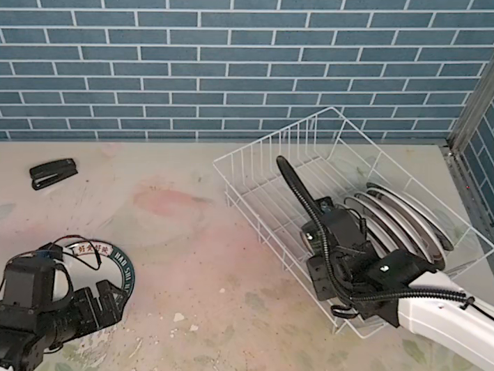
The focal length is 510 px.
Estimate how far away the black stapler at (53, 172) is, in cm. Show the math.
Endpoints: (29, 180), (77, 164)
Physical size ≈ 11.0 cm
Size in pixels = √((77 − 29)² + (180 − 164)²) = 51 px
Depth = focal length × physical size ÷ size in pixels = 510 × 11.0 ÷ 51 = 110.0 cm
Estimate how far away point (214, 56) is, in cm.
108.7
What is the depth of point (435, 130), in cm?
125.7
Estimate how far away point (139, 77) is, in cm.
113.6
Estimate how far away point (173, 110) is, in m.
1.209
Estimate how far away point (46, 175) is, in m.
1.135
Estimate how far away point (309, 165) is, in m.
1.160
